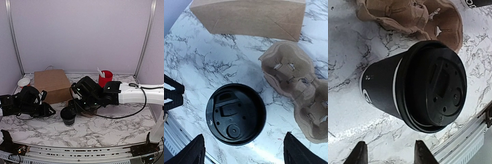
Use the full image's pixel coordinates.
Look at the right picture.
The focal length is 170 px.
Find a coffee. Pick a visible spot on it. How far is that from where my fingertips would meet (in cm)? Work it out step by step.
Where the fingertips would meet: pixel (390, 147), depth: about 9.3 cm
Coffee: pixel (416, 87), depth: about 13.1 cm
Forward = object depth - fingertip depth = 13.1 - 9.3 = 3.8 cm
Right of the fingertips: about 2.0 cm
Down from the fingertips: about -3.2 cm
Total distance = sqrt(forward^2 + right^2 + down^2) = sqrt(3.8^2 + 2.0^2 + (-3.2)^2) = 5.4 cm
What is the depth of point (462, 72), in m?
0.16
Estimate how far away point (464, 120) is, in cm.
37.0
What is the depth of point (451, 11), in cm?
29.8
